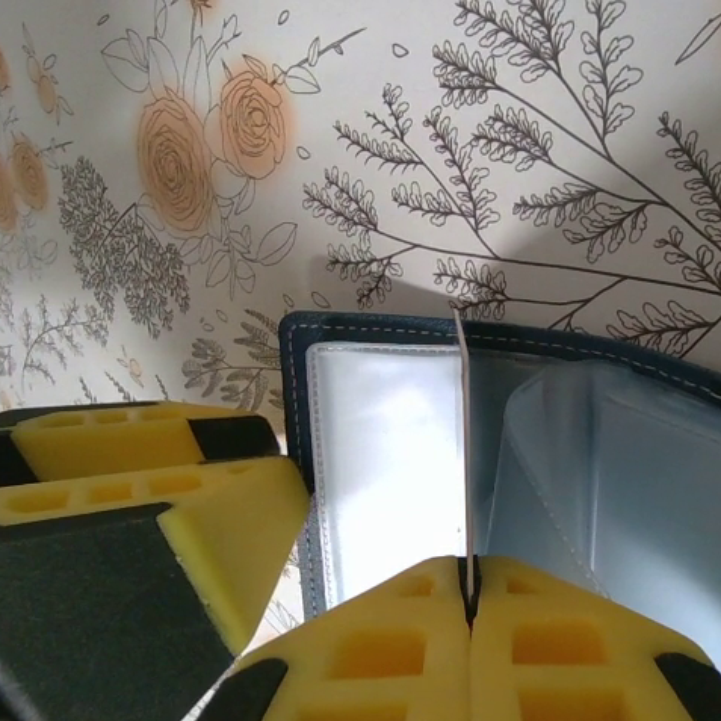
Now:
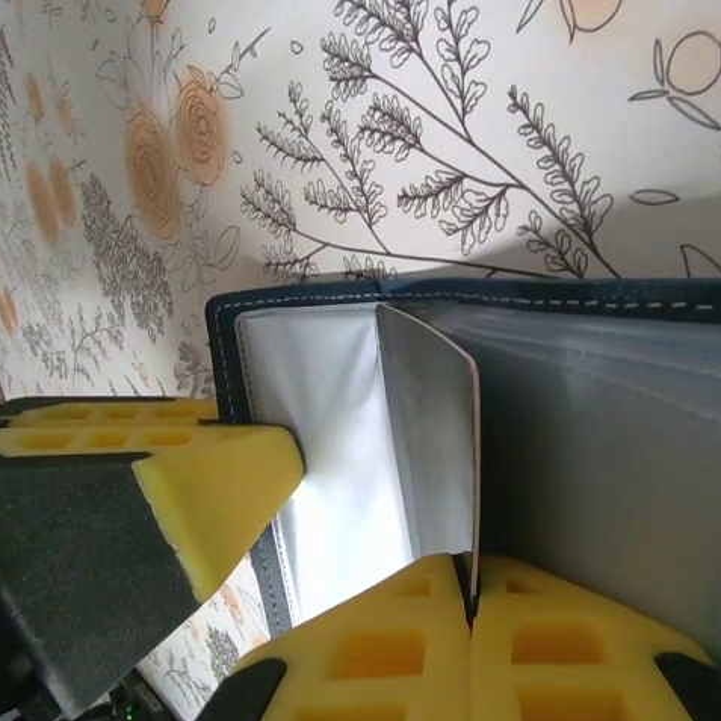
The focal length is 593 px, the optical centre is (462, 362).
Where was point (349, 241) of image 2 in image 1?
[447, 243]
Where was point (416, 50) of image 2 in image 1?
[554, 69]
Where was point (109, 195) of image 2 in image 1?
[105, 181]
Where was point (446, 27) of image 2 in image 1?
[593, 51]
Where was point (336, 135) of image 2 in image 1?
[442, 140]
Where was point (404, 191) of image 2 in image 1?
[523, 199]
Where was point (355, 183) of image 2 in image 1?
[462, 188]
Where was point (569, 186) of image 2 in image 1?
[717, 207]
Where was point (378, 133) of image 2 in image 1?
[497, 143]
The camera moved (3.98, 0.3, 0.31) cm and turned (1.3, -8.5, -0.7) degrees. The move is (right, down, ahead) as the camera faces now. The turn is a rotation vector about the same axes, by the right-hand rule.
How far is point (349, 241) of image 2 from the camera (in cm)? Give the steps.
Match in image 1: (447, 243)
Lens distortion: small
With the camera's turn undone = (447, 243) rotated by (-1.3, 8.5, 0.7) degrees = (537, 256)
Parallax in x = 537 - 349 = 188 px
Pixels from centre = 537 - 462 = 75 px
Depth = (focal length · move right - pixels from centre · move ahead) / parallax = (593 · 3.98 - 75 · 0.31) / 188 = (2360.14 - 23.25) / 188 = 2336.89 / 188 = 12.4 cm
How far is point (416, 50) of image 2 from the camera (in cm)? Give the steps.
Match in image 1: (554, 69)
Lens distortion: small
With the camera's turn undone = (554, 69) rotated by (-1.3, 8.5, 0.7) degrees = (649, 77)
Parallax in x = 649 - 416 = 233 px
Pixels from centre = 649 - 462 = 187 px
Depth = (focal length · move right - pixels from centre · move ahead) / parallax = (593 · 3.98 - 187 · 0.31) / 233 = (2360.14 - 57.97) / 233 = 2302.17 / 233 = 9.9 cm
